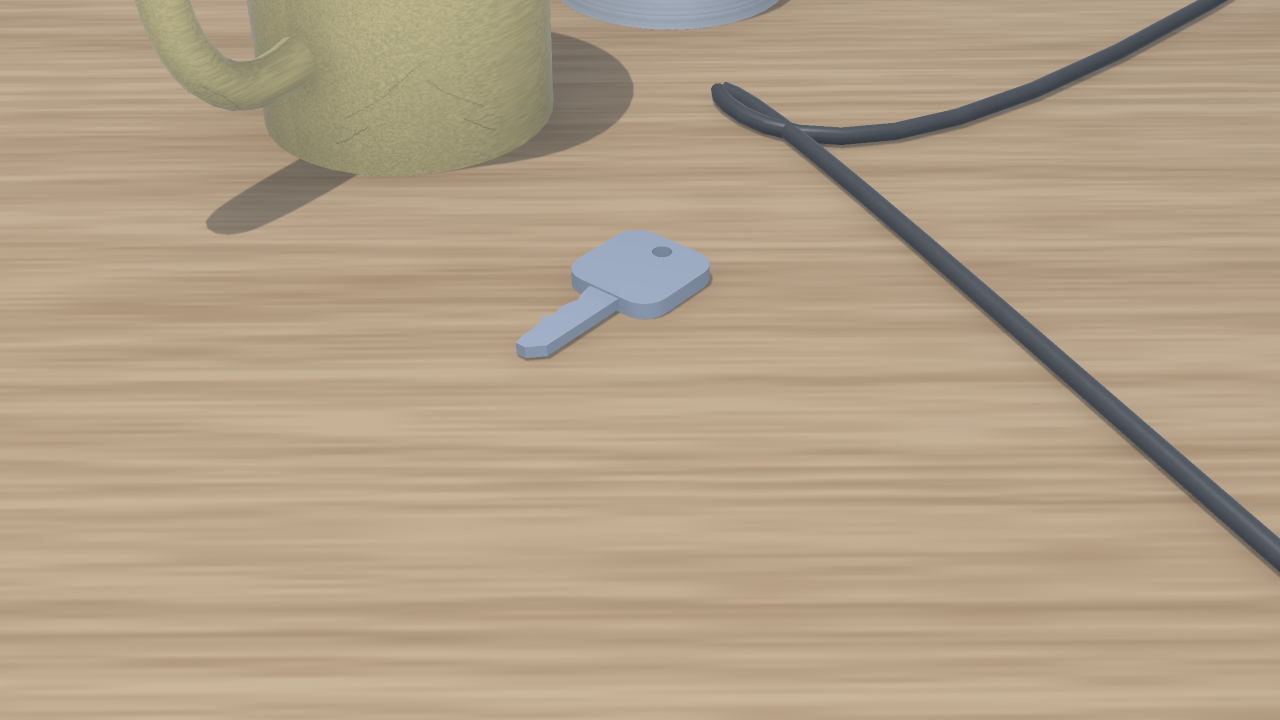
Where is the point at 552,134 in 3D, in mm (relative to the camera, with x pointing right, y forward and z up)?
(-20, 371, 51)

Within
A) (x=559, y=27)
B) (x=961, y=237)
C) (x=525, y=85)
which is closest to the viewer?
(x=961, y=237)

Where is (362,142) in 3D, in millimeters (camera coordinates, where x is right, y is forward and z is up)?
(-59, 352, 46)

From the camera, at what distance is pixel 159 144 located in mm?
368

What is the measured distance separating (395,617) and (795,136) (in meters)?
0.16

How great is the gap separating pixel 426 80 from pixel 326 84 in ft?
0.07

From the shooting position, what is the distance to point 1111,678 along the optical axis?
23.6cm

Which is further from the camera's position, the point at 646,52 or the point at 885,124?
the point at 646,52

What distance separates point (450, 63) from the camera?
344 millimetres

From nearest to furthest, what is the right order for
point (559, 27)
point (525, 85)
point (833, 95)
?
point (525, 85) → point (833, 95) → point (559, 27)

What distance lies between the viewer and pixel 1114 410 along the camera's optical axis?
282 millimetres

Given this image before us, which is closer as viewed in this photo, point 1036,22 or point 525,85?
point 525,85

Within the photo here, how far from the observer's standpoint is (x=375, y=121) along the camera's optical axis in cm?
34.8

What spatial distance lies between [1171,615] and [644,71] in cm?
20.1

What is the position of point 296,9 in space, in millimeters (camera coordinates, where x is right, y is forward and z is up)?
(-70, 339, 72)

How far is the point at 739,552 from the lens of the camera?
0.847 feet

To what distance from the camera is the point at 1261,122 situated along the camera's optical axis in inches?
14.77

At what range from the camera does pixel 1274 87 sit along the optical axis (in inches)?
15.34

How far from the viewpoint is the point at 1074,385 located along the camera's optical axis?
29.0 cm

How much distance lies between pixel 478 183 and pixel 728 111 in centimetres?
6.2

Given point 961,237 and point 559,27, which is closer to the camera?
point 961,237

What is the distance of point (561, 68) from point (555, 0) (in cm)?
4.1

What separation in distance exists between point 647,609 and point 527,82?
15.2cm
